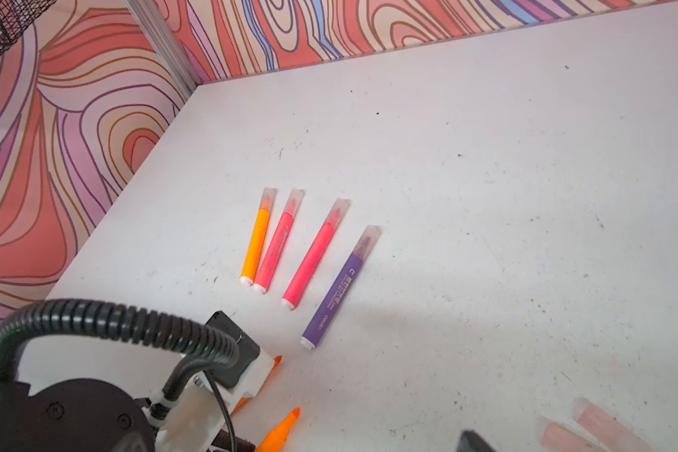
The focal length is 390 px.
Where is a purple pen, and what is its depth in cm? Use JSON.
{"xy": [329, 307], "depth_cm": 37.8}
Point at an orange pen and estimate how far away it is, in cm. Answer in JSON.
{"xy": [267, 192], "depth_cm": 51.7}
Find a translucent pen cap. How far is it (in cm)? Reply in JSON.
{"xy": [371, 232], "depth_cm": 41.4}
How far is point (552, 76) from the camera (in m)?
0.451
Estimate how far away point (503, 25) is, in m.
0.560
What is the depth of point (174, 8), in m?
0.754
